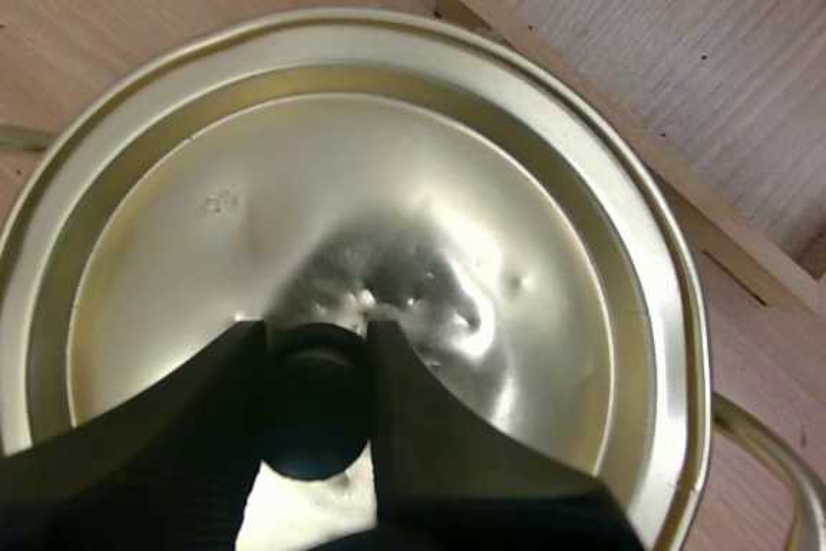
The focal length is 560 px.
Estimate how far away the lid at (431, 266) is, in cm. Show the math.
Real span ≈ 16.0 cm
Endpoints: (14, 212), (700, 302)
Span in the image = √((700 − 14)² + (302 − 212)²) = 692 px
Depth = focal length × real span / span in the image = 560 × 16.0 / 692 = 12.9 cm
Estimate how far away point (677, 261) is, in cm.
12.4
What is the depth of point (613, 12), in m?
0.194
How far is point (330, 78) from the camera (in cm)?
13.4
